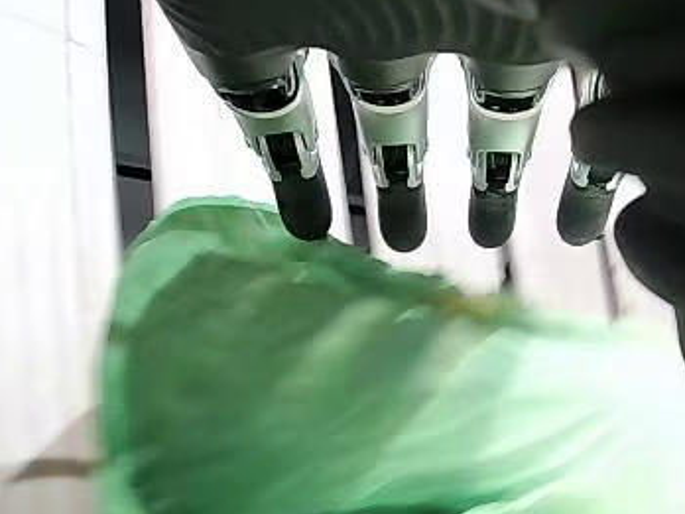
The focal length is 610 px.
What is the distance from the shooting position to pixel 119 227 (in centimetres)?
18.5

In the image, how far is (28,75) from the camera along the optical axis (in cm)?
18.9

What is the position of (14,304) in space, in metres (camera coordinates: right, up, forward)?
(-0.079, -0.013, 0.168)

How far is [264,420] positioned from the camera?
0.482 feet

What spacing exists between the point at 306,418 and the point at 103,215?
0.081 m

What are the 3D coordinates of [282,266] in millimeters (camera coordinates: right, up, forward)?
(-16, -3, 174)

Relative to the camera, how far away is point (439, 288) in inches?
7.66

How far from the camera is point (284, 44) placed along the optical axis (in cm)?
9.3

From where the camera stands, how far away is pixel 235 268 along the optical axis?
16.8 centimetres

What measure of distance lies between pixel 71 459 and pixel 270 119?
9.9 centimetres

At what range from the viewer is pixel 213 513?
0.141 meters

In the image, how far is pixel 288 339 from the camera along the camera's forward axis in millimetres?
156

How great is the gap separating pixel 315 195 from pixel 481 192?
0.040 m

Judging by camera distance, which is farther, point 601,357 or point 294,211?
point 601,357

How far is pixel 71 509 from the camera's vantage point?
15.7 centimetres

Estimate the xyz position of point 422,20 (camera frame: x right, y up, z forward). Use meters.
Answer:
(0.010, 0.028, 0.082)

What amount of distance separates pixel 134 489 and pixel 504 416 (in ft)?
0.337

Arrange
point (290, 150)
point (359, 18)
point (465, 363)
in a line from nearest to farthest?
point (359, 18), point (290, 150), point (465, 363)

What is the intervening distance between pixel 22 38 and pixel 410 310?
12.3 centimetres

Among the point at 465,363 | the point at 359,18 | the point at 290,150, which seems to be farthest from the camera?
the point at 465,363

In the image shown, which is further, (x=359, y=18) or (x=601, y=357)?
(x=601, y=357)

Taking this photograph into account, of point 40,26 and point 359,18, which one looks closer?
point 359,18

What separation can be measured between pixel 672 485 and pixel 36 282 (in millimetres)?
199
